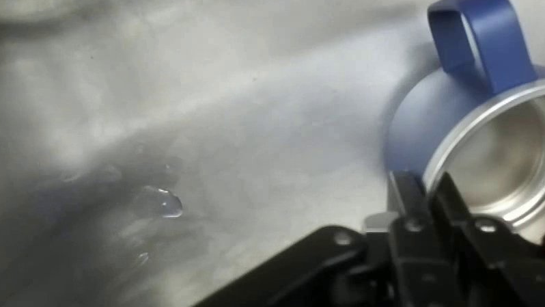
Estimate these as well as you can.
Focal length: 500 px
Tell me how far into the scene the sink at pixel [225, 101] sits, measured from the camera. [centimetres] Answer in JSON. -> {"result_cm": 23.5}
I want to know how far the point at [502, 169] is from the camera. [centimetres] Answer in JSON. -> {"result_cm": 20.9}
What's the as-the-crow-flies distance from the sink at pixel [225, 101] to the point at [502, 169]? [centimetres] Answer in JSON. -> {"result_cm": 12.9}
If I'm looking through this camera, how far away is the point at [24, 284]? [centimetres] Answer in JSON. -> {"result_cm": 20.9}
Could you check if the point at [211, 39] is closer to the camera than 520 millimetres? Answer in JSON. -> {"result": true}
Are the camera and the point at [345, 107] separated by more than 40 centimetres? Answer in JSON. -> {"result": false}
